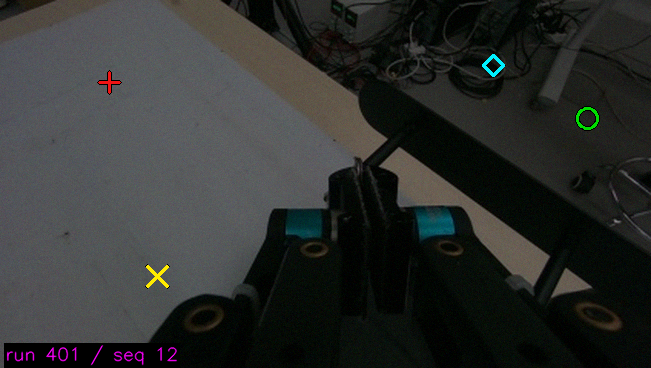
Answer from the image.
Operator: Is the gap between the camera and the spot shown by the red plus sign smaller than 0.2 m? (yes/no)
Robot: No.
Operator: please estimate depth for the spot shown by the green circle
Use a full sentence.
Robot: The camera's distance to the spot shown by the green circle comes out to 1.32 m.
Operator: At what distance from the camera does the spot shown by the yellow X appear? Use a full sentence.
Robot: The estimated depth of the spot shown by the yellow X from the camera is 0.27 m.
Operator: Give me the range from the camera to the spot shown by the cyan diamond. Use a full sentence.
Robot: From where the picture was taken, the spot shown by the cyan diamond is about 1.37 m away.
